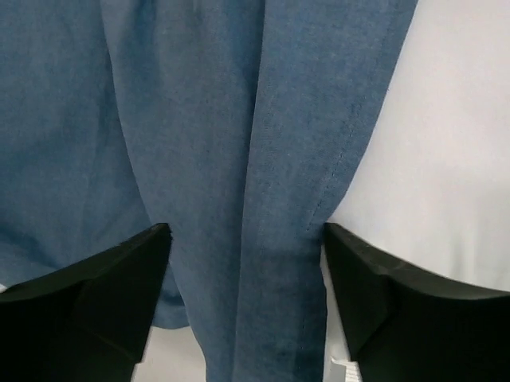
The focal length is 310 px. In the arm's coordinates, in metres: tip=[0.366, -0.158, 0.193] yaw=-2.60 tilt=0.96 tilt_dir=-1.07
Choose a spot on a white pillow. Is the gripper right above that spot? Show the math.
White pillow: at (446, 159)
Going straight down, the gripper lands at: (245, 229)
Error right in the image ≈ 0.101 m
Error up in the image ≈ 0.034 m
Image right, in the arm's axes = (cos(yaw), sin(yaw)) = (cos(-2.60), sin(-2.60)) = (-0.857, -0.516)
Image up, in the arm's axes = (-sin(yaw), cos(yaw)) = (0.516, -0.857)
Move = error right × image right + error up × image up = 0.101 × (-0.857, -0.516) + 0.034 × (0.516, -0.857) = (-0.069, -0.081) m
Goal = tip + move = (0.366, -0.158) + (-0.069, -0.081) = (0.297, -0.239) m
Length of the move = √((-0.069)² + (-0.081)²) = 0.106 m
Lined up (within 0.02 m)? 0.106 ≥ 0.02, so no
